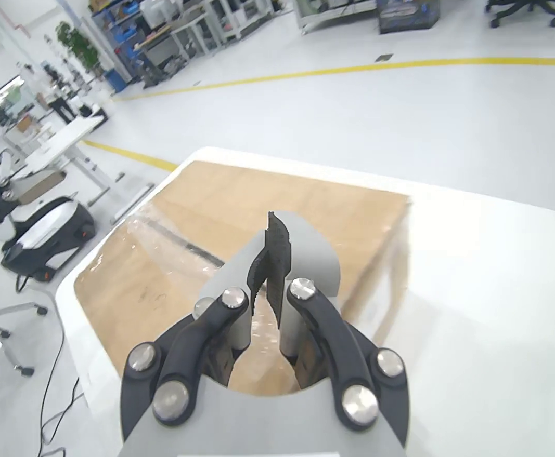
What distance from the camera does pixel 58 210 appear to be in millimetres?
1729

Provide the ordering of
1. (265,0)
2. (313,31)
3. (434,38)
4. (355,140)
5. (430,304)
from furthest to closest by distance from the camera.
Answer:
1. (265,0)
2. (313,31)
3. (434,38)
4. (355,140)
5. (430,304)

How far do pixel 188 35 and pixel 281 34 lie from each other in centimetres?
187.3

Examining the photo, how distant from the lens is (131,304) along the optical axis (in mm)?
237

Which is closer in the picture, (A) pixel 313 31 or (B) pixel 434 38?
(B) pixel 434 38

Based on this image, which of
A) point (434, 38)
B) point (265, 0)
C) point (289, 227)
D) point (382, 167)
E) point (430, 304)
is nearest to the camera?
point (289, 227)

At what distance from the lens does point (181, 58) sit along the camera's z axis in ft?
14.403

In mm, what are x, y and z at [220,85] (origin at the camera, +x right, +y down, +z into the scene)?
(-719, -1753, 3043)

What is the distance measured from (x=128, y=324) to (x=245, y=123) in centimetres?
217.3

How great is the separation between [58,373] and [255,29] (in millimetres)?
5035

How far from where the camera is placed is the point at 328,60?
2.311 m

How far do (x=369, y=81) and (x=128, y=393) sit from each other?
2214 millimetres

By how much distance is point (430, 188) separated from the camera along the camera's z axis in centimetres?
37.7

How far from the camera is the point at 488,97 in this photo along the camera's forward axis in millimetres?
1289

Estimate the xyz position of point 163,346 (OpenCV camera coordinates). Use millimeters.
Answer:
(-35, 36, 73)

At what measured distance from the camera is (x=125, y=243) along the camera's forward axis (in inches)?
11.90

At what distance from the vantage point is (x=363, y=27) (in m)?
2.496

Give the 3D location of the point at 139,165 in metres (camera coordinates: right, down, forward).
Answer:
(-1.421, -0.636, 2.496)

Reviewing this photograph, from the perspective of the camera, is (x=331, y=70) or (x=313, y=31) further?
(x=313, y=31)

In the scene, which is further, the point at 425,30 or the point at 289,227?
the point at 425,30

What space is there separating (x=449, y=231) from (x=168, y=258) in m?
0.350

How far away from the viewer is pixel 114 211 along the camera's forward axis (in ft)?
6.821

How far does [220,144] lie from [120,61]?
449.4 centimetres
